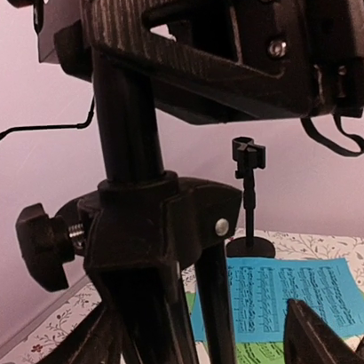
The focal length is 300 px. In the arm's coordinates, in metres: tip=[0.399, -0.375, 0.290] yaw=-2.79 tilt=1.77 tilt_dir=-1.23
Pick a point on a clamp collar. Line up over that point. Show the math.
Clamp collar: at (158, 228)
Where the gripper would land: (201, 315)
Offset right in the image ≈ -0.008 m
Offset up in the image ≈ -0.013 m (as if seen from straight overhead; perspective puts the point's pixel above the landing spot)
Image right, in the arm's axes = (cos(yaw), sin(yaw)) = (cos(-2.79), sin(-2.79)) = (-0.939, -0.344)
Image up, in the arm's axes = (-sin(yaw), cos(yaw)) = (0.344, -0.939)
Move = offset right * image right + offset up * image up = -0.008 * (-0.939, -0.344) + (-0.013) * (0.344, -0.939) = (0.003, 0.015) m
Goal = tip + move = (0.399, -0.375) + (0.003, 0.015) = (0.402, -0.360) m
Distance to move = sqrt(0.003^2 + 0.015^2) = 0.015 m
Lined up before the move (within 0.02 m)? 0.015 < 0.02, so yes
